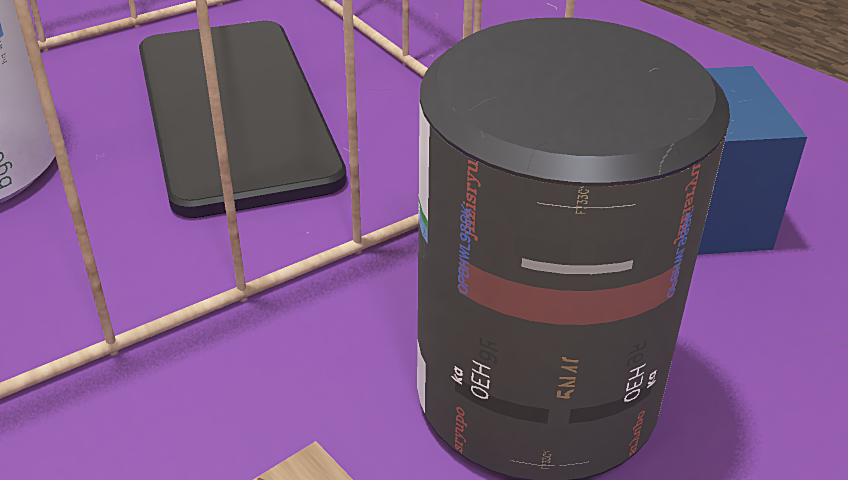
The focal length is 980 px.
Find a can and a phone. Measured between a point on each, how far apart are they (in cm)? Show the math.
Can: pixel (558, 238), depth ≈ 21.8 cm
Phone: pixel (256, 120), depth ≈ 40.9 cm
Offset in the image plane ≈ 11.1 cm
Depth offset = 40.9 − 21.8 = 19.1 cm
Distance = √(offset in the image plane² + depth offset²) = √(11.1² + 19.1²) = 22.1 cm
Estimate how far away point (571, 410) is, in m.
0.25
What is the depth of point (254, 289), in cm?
33.3
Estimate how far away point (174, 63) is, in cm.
44.6
